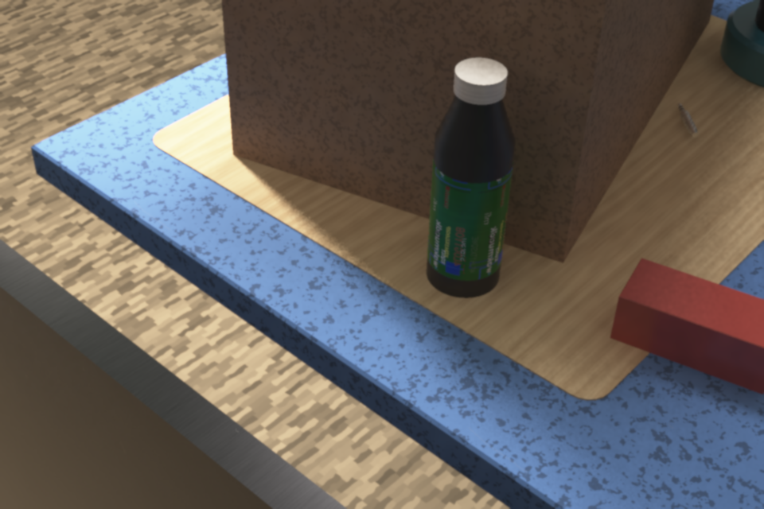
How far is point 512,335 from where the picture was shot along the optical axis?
2.321 feet

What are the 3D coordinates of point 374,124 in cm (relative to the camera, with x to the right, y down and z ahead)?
(-0.5, -8.8, 76.8)

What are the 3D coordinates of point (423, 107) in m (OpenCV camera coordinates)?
(0.027, -0.095, 0.741)

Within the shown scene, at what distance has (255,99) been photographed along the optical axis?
80.6 cm

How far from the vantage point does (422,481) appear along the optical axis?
171.0 cm

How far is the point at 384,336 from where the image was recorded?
706 millimetres

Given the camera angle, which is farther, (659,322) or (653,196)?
(653,196)

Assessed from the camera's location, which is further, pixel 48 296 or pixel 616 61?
pixel 616 61

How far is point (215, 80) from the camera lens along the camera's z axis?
36.63 inches

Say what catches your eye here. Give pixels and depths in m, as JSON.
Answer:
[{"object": "bottle", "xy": [471, 183], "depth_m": 0.674}]

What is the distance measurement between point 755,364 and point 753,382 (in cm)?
1.4

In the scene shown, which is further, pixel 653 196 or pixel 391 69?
pixel 653 196

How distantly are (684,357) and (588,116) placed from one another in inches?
6.15

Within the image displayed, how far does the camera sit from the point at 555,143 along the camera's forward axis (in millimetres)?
709

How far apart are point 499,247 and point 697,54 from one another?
1.200ft

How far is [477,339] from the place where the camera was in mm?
705

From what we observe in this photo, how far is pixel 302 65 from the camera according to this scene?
768mm

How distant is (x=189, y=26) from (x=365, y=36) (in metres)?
2.114
